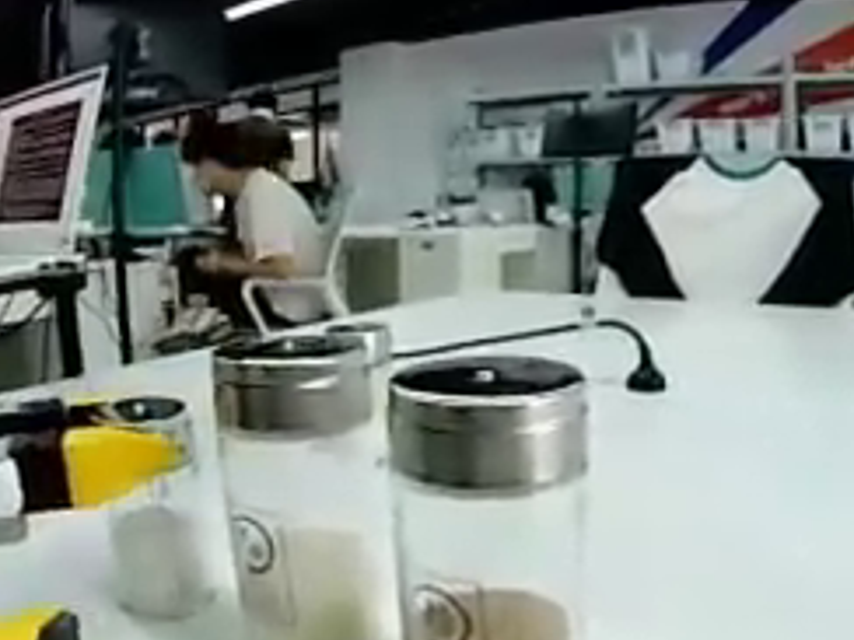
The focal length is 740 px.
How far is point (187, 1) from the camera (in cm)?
211.8
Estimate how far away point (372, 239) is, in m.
3.801
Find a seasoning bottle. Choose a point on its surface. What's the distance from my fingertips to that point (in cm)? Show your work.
Where the fingertips would meet: pixel (548, 597), depth ~ 12.8 cm
Seasoning bottle: pixel (484, 431), depth ~ 17.3 cm
Forward = object depth - fingertip depth = 17.3 - 12.8 = 4.5 cm
Right of the fingertips ~ -1.2 cm
Down from the fingertips ~ -2.3 cm
Distance = sqrt(forward**2 + right**2 + down**2) = sqrt(4.5**2 + (-1.2)**2 + (-2.3)**2) = 5.2 cm
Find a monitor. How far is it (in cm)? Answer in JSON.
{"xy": [43, 127], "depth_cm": 87.6}
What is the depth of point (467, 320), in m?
1.078
